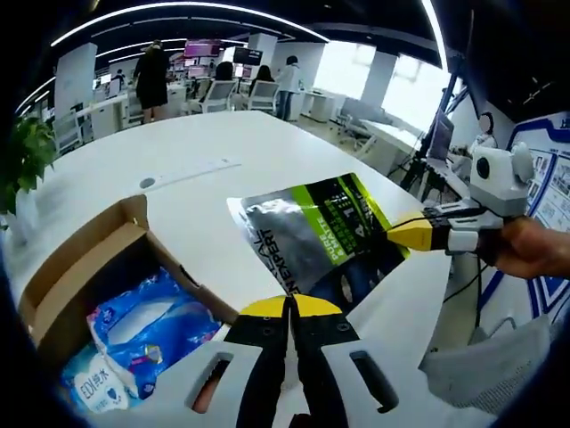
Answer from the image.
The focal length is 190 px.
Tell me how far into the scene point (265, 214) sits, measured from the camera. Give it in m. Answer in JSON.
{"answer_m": 0.130}

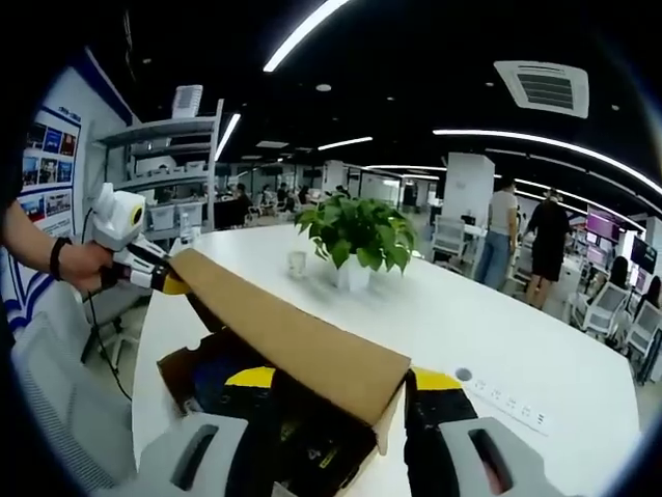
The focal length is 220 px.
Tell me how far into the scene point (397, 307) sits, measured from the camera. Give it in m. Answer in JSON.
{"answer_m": 0.603}

